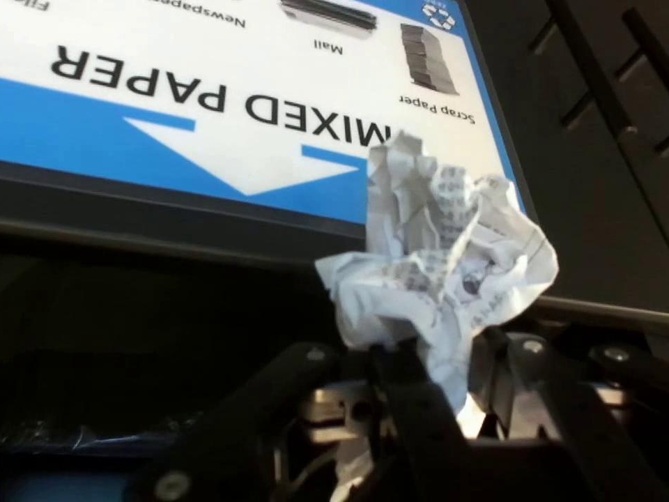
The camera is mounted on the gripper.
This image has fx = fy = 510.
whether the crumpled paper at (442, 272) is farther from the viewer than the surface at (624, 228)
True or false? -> false
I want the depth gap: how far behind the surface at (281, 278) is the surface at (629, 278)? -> around 0.058m
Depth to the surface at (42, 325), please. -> around 0.485m
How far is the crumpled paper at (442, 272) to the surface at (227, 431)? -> around 0.069m
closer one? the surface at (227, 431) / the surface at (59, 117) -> the surface at (227, 431)
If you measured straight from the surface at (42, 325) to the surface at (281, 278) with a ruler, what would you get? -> around 0.387m
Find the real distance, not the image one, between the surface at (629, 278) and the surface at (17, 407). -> around 0.508m
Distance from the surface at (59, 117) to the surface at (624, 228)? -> around 0.279m
